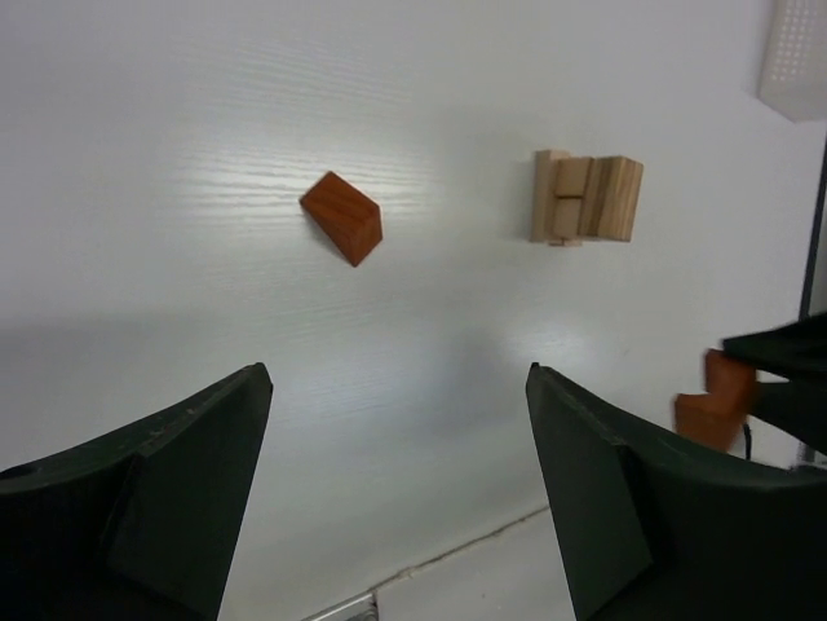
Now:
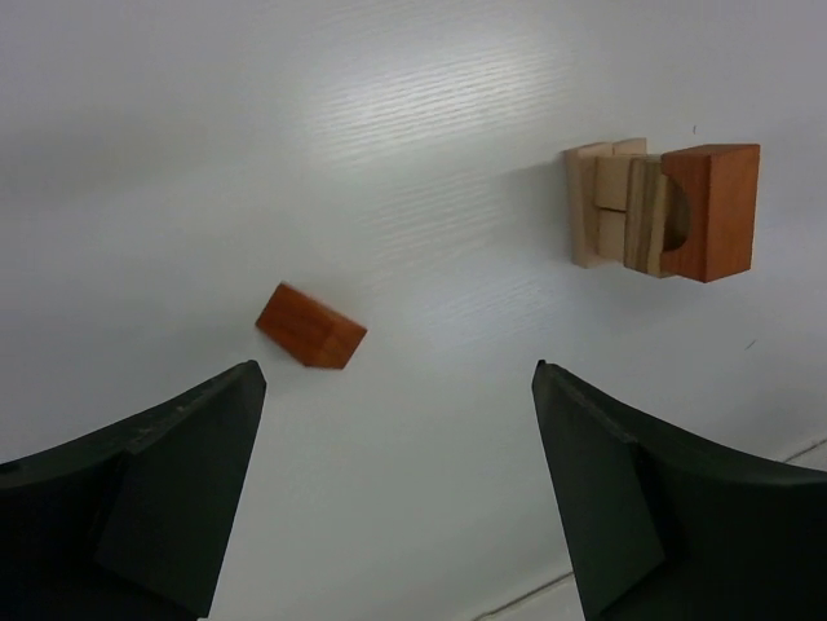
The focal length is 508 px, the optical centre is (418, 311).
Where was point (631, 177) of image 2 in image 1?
[590, 170]
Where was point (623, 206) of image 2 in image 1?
[580, 192]
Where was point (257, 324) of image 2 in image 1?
[302, 201]
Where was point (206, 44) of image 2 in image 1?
out of view
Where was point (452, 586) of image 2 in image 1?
[391, 528]
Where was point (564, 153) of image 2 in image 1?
[536, 153]
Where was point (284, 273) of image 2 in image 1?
[332, 165]
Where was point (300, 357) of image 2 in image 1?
[341, 232]
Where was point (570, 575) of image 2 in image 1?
[485, 539]
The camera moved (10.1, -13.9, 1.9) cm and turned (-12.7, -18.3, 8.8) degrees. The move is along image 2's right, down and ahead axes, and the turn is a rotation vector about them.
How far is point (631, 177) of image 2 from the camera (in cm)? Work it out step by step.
Match in image 1: (590, 170)
Lens distortion: small
With the camera's turn undone = (590, 170) rotated by (12.7, 18.3, -8.8) degrees = (791, -53)
Parallax in y = -53 - 177 = -230 px
Pixels from centre = -53 - 311 = -364 px
Depth = (focal length * move down - pixels from centre * move ahead) / parallax = (508 * (-13.9) - (-364) * 1.9) / (-230) = (-7061.2 - (-691.6)) / (-230) = -6369.6 / (-230) = 27.7 cm
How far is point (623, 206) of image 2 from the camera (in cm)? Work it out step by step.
Match in image 1: (580, 192)
Lens distortion: small
With the camera's turn undone = (580, 192) rotated by (12.7, 18.3, -8.8) degrees = (777, -17)
Parallax in y = -17 - 206 = -223 px
Pixels from centre = -17 - 311 = -328 px
Depth = (focal length * move down - pixels from centre * move ahead) / parallax = (508 * (-13.9) - (-328) * 1.9) / (-223) = (-7061.2 - (-623.2)) / (-223) = -6438 / (-223) = 28.9 cm
